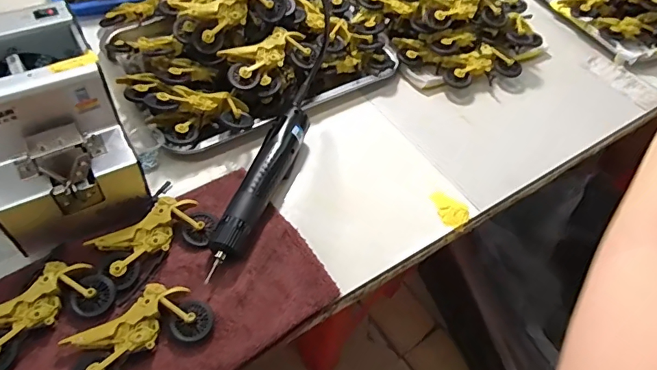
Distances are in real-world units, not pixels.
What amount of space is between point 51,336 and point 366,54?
489mm

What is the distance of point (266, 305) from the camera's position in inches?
16.67

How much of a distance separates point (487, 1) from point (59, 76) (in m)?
0.55

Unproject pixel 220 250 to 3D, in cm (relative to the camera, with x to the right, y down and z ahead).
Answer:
(-10.3, 6.2, 43.2)

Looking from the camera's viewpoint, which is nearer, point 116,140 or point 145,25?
point 116,140

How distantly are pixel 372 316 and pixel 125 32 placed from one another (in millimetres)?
885

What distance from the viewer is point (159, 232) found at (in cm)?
44.0

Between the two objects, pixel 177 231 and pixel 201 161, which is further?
pixel 201 161

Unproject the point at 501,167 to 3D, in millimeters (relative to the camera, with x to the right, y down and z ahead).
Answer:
(211, -21, 566)

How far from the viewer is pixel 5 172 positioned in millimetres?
397

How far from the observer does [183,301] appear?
0.41 m

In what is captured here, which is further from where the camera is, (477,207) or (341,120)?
(341,120)

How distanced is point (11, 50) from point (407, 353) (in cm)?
105.2

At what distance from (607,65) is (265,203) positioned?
56.6 cm

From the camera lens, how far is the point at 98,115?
42.6 centimetres

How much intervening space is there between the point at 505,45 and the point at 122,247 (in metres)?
0.58

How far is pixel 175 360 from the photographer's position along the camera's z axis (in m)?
0.39

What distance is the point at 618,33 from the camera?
71.0cm

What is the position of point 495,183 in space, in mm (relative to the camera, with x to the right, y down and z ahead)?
(198, -2, 553)

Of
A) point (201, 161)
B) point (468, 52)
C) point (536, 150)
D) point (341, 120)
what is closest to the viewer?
point (201, 161)

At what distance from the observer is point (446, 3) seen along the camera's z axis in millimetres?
638

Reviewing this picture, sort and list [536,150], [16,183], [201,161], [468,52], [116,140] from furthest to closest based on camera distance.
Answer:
1. [468,52]
2. [536,150]
3. [201,161]
4. [116,140]
5. [16,183]

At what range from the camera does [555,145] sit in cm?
58.9
